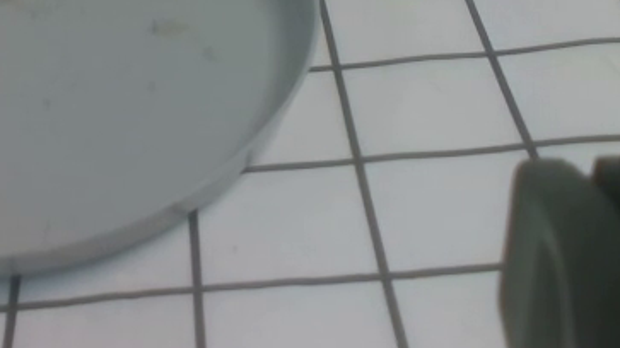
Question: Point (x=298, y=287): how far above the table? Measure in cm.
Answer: 0.0 centimeters.

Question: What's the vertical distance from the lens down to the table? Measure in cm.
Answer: 22.2 centimeters.

